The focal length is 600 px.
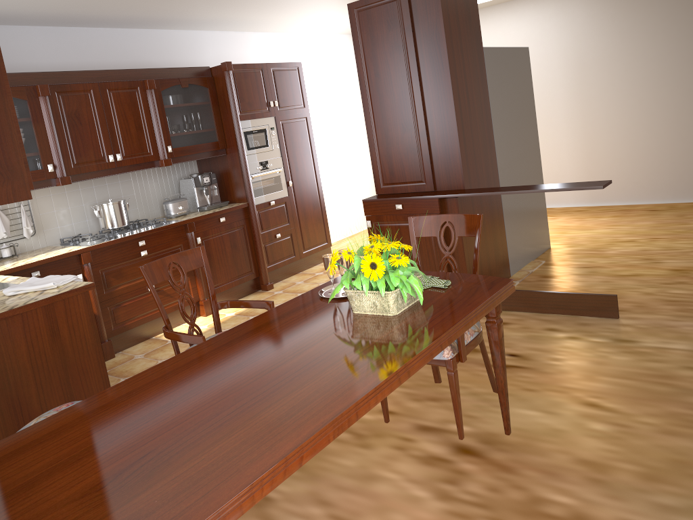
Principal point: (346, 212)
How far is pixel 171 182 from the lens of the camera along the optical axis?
5.39 metres

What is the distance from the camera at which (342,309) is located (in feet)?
6.62

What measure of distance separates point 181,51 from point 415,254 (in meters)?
3.89

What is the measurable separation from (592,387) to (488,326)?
1058 mm

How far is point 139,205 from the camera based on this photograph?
5.13 m

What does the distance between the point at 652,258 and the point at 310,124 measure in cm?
331

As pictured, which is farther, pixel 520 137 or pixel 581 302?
pixel 520 137

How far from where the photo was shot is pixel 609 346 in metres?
3.17

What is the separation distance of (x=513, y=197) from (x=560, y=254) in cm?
76

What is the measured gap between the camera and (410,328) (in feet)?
5.71

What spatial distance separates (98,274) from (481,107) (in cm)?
297

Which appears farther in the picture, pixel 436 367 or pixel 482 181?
pixel 482 181

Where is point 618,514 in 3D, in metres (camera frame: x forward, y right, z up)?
(1.94, 0.88, -0.98)

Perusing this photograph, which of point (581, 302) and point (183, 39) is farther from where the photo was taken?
point (183, 39)

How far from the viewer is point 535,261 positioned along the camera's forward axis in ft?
16.3

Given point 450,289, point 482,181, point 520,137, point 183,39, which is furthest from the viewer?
point 183,39

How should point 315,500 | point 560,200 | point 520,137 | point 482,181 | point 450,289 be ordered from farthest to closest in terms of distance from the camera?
point 560,200 → point 520,137 → point 482,181 → point 315,500 → point 450,289

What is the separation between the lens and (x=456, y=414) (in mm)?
2127

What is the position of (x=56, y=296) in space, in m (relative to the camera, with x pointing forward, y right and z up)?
(2.72, -1.32, -0.39)

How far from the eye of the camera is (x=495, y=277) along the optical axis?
210cm

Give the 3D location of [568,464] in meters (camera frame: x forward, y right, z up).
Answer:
(2.23, 0.83, -0.94)

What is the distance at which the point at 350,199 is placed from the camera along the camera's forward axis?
7451mm

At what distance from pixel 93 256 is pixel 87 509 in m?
3.36
